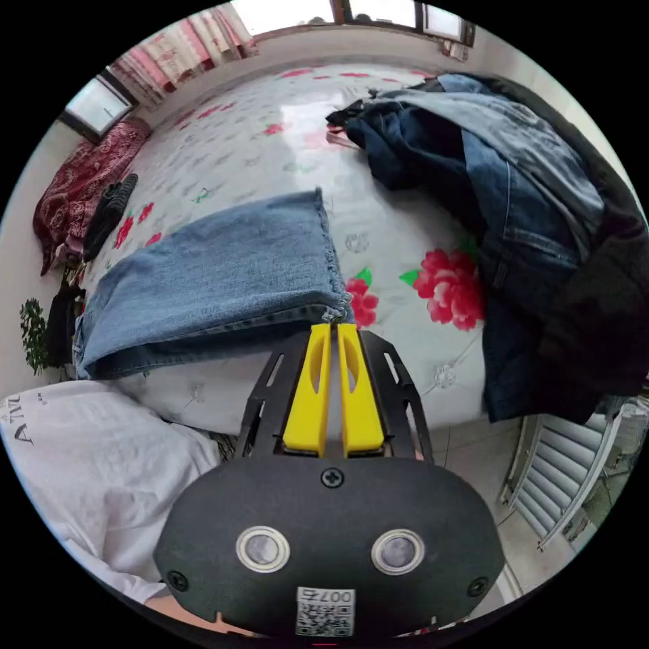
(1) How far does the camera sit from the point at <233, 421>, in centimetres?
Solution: Somewhere near 26.9 centimetres.
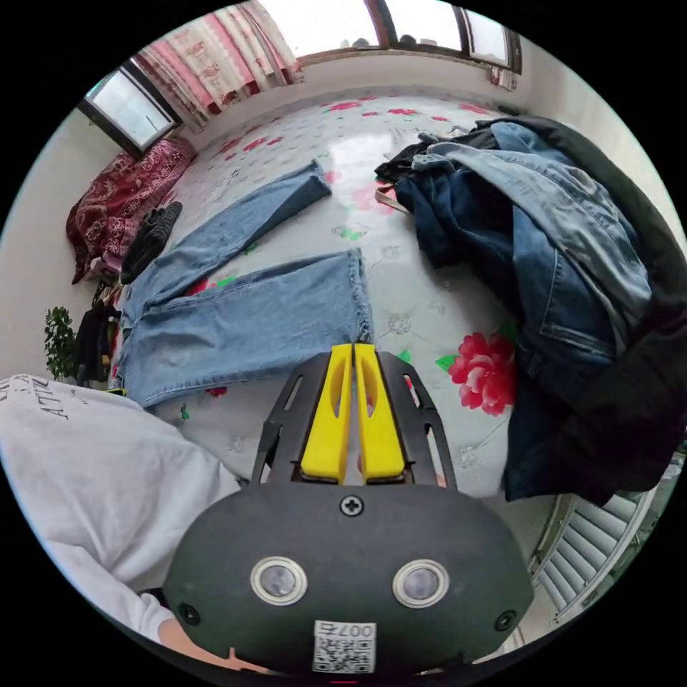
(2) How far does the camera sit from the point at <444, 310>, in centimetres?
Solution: Somewhere near 30.2 centimetres.
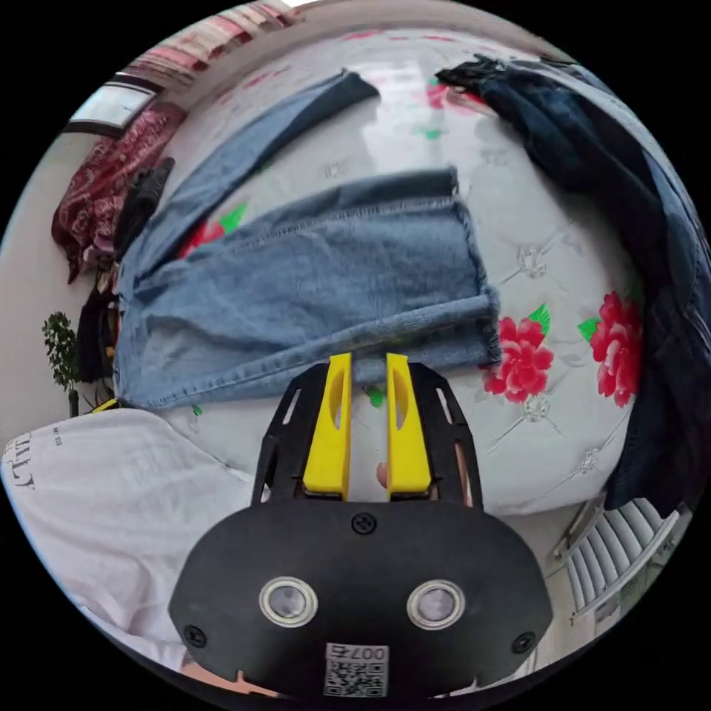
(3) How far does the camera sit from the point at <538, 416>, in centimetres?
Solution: Somewhere near 15.4 centimetres.
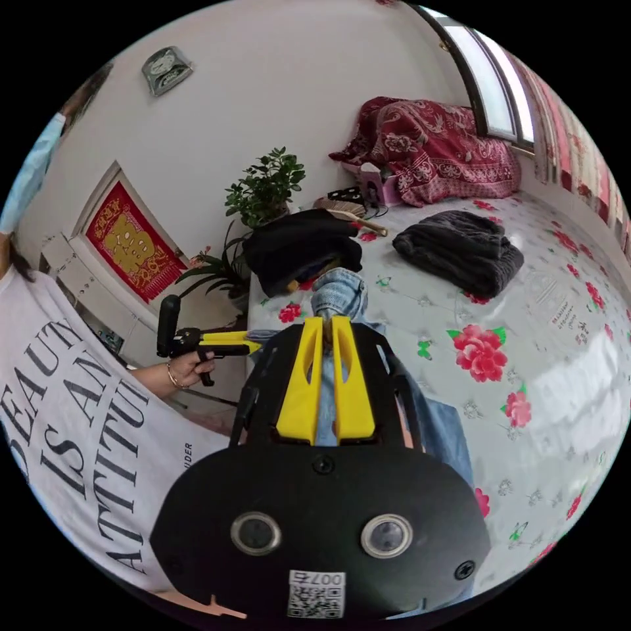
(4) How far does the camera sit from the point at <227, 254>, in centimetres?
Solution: Somewhere near 114.1 centimetres.
